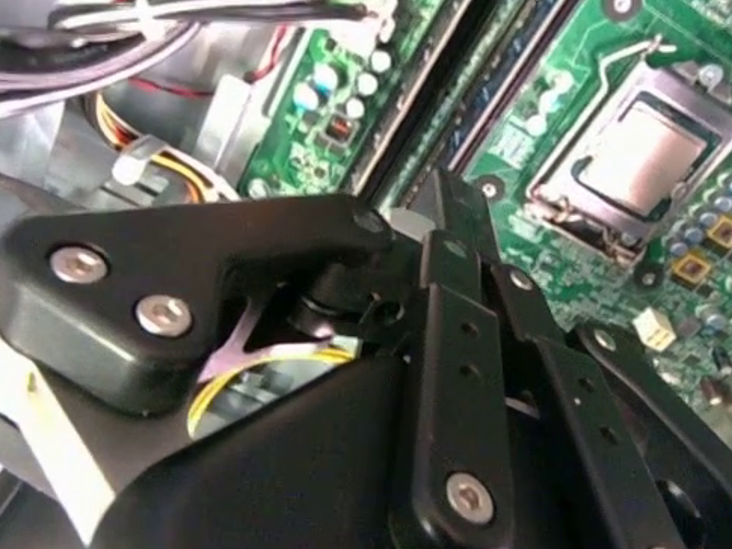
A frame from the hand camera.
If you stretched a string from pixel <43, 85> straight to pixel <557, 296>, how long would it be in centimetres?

19.0

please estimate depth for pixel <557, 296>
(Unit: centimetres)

24.0

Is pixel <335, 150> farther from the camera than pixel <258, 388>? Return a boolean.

False

